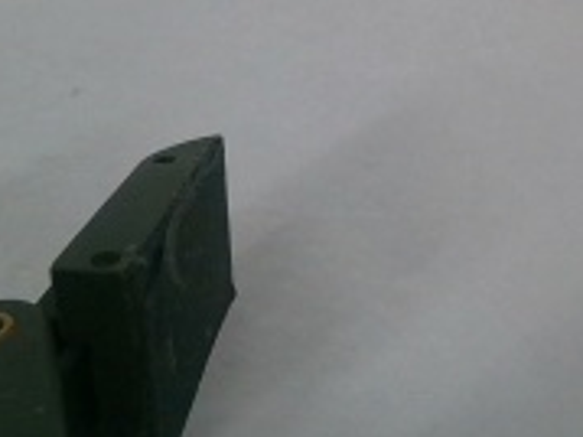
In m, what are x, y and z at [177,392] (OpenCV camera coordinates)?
(-0.012, 0.018, 0.078)

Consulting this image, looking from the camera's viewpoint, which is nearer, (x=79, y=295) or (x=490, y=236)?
(x=79, y=295)

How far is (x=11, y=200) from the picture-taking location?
0.129 meters

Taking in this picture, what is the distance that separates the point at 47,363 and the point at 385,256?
0.087 m

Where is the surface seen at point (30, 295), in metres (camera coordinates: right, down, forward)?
(-0.043, 0.013, 0.124)

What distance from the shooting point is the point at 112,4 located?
14.7 centimetres

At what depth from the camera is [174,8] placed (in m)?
0.150

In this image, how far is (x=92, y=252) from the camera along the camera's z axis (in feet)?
0.234

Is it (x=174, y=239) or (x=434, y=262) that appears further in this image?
(x=434, y=262)

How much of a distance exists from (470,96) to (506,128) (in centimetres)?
1.1

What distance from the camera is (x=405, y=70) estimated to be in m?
0.159

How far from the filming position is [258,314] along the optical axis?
0.433ft

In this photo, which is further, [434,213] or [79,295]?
[434,213]

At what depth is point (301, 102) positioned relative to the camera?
0.149 m

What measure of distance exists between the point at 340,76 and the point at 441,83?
0.025 meters

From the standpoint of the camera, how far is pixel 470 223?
0.488ft

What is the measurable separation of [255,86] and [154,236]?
0.079m

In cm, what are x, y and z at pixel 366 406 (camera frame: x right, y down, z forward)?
(1.4, 3.4, 13.1)

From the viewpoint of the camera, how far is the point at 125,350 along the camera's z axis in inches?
2.74

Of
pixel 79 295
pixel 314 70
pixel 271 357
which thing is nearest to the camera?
pixel 79 295

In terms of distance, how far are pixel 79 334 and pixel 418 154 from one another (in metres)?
0.097

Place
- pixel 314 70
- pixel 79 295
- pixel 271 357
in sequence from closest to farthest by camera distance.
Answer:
pixel 79 295 < pixel 271 357 < pixel 314 70

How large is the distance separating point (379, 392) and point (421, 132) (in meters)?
0.057
